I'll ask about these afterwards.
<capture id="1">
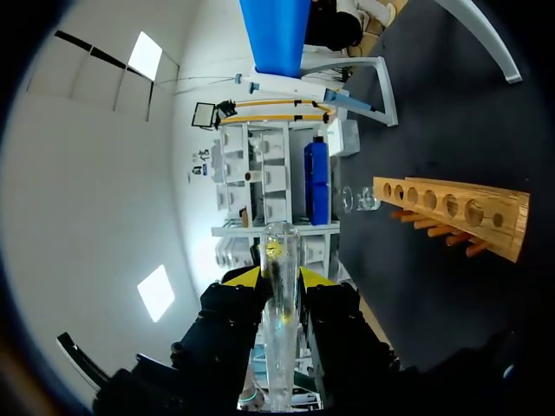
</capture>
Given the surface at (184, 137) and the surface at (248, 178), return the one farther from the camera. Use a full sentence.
Checking the surface at (184, 137) against the surface at (248, 178), the farther from the camera turns out to be the surface at (184, 137).
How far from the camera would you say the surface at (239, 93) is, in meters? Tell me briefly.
The depth of the surface at (239, 93) is 2.2 meters.
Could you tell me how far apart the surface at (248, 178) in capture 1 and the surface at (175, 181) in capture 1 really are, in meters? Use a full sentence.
Measured in 3D, the distance from the surface at (248, 178) in capture 1 to the surface at (175, 181) in capture 1 is 1.4 meters.
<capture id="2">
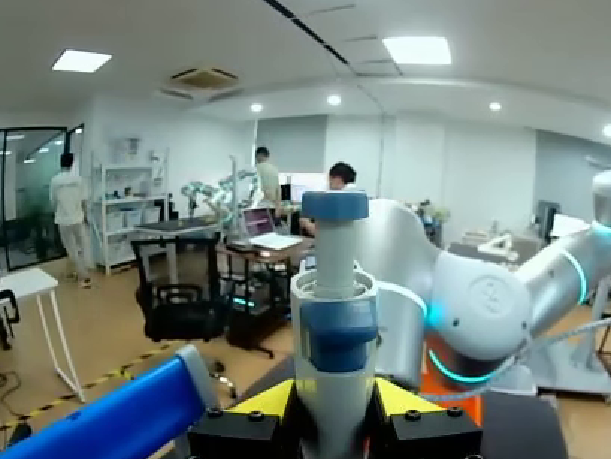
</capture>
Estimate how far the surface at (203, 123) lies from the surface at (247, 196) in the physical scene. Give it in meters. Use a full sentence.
The surface at (247, 196) and the surface at (203, 123) are 2.6 meters apart.
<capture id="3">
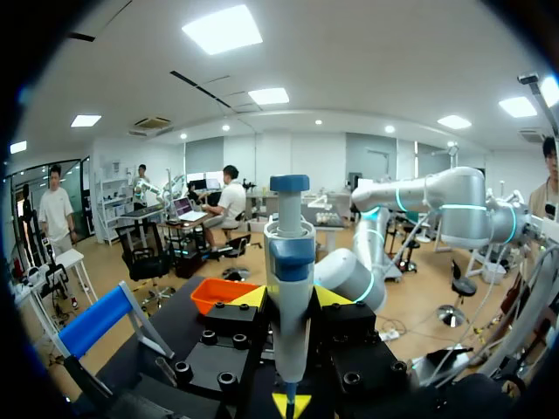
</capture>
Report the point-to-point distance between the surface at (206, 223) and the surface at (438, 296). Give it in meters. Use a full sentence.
Measured in 3D, the distance from the surface at (206, 223) to the surface at (438, 296) is 3.3 meters.
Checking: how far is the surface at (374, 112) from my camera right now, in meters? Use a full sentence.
Relative to the camera, the surface at (374, 112) sits at a depth of 3.1 meters.
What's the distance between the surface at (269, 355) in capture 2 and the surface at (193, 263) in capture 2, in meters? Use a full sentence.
A straight line from the surface at (269, 355) in capture 2 to the surface at (193, 263) in capture 2 would be 1.0 meters long.
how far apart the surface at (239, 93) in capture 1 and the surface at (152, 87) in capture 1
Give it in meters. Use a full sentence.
The Euclidean distance from the surface at (239, 93) in capture 1 to the surface at (152, 87) in capture 1 measures 1.3 meters.
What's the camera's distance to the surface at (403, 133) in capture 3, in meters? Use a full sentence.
Seen from the camera, the surface at (403, 133) in capture 3 lies at a depth of 4.0 meters.
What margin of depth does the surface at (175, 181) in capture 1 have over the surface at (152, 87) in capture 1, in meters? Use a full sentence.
Measured from the camera, the surface at (175, 181) in capture 1 sits behind the surface at (152, 87) in capture 1 by 0.8 meters.
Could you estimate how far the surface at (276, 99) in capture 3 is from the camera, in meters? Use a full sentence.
The distance between the lens and the surface at (276, 99) in capture 3 is 2.8 meters.
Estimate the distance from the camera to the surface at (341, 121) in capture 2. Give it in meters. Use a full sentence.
The range from the camera to the surface at (341, 121) in capture 2 is 5.6 meters.
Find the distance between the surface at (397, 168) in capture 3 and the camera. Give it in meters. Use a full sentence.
Seen from the camera, the surface at (397, 168) in capture 3 lies at a depth of 4.8 meters.
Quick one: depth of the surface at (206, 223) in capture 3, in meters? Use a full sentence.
Along the camera's viewing axis, the surface at (206, 223) in capture 3 is 2.6 meters out.
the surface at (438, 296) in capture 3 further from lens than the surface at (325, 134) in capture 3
No
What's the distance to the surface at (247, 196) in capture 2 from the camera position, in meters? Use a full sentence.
The surface at (247, 196) in capture 2 sits 3.7 meters from the camera.
